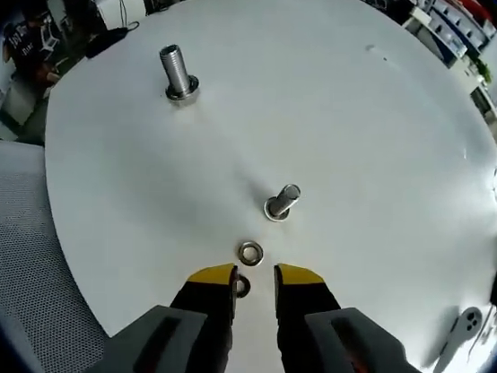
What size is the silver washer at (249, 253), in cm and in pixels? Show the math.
Actual size ≈ 1.9 cm
Edges: (238, 253), (263, 253)
Apparent size = 263 - 238 = 25 px
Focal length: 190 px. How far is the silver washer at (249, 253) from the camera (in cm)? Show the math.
Distance = focal length · actual size / apparent size = 190 · 1.9 / 25 = 14.4 cm
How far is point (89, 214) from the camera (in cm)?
13.8
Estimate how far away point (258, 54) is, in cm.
20.6
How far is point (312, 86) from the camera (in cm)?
19.0
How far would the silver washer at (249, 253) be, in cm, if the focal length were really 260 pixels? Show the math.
Distance = focal length · actual size / apparent size = 260 · 1.9 / 25 = 19.8 cm
